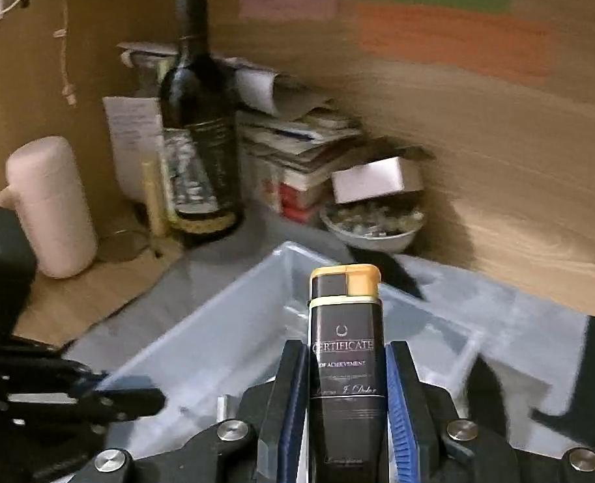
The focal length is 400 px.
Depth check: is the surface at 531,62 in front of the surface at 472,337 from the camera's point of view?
No
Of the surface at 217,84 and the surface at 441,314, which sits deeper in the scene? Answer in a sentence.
Given the surface at 217,84 and the surface at 441,314, the farther one from the lens is the surface at 217,84.
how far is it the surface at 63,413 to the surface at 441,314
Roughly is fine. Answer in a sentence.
As the crow flies, the surface at 63,413 to the surface at 441,314 is 23 centimetres.
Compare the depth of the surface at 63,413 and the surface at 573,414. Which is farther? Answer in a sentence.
For the surface at 63,413 versus the surface at 573,414, the deeper object is the surface at 573,414.
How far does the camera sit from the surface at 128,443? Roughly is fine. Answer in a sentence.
In this image, the depth of the surface at 128,443 is roughly 24 centimetres.
